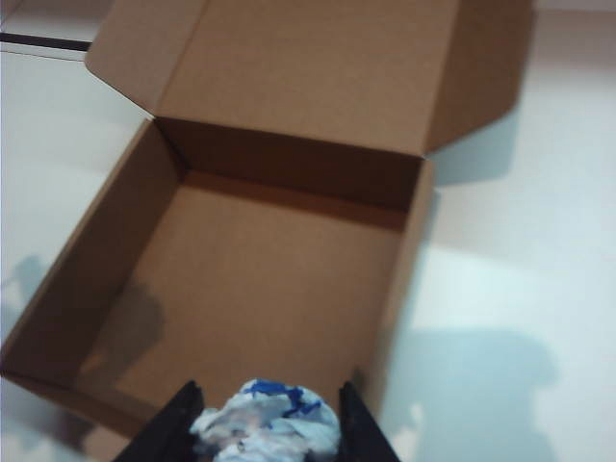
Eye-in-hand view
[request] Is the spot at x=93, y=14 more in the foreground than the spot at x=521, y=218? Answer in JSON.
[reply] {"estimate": false}
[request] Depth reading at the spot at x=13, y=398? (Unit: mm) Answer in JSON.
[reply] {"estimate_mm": 300}
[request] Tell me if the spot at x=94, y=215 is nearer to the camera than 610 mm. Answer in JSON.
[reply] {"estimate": true}
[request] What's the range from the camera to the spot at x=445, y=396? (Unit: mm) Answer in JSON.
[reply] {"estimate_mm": 246}
